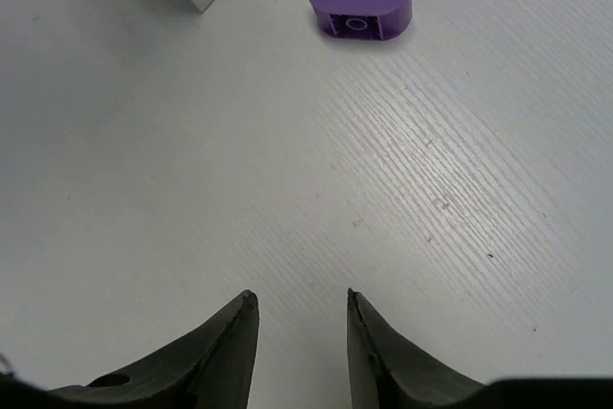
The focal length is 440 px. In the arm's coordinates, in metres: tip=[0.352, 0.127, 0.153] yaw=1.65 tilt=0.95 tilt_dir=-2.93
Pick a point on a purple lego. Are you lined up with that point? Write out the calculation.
Purple lego: at (373, 9)
Where the gripper would land if lowered straight down: (352, 289)
Offset right in the image ≈ 0.017 m
Offset up in the image ≈ 0.163 m
Image right, in the arm's axes = (cos(yaw), sin(yaw)) = (cos(1.65), sin(1.65)) = (-0.079, 0.997)
Image up, in the arm's axes = (-sin(yaw), cos(yaw)) = (-0.997, -0.079)
Move = offset right · image right + offset up · image up = 0.017 · (-0.079, 0.997) + 0.163 · (-0.997, -0.079) = (-0.164, 0.004) m
New position = tip + move = (0.352, 0.127) + (-0.164, 0.004) = (0.188, 0.131) m
Distance to move = √((-0.164)² + 0.004²) = 0.164 m
Lined up (within 0.02 m)? 0.164 ≥ 0.02, so no
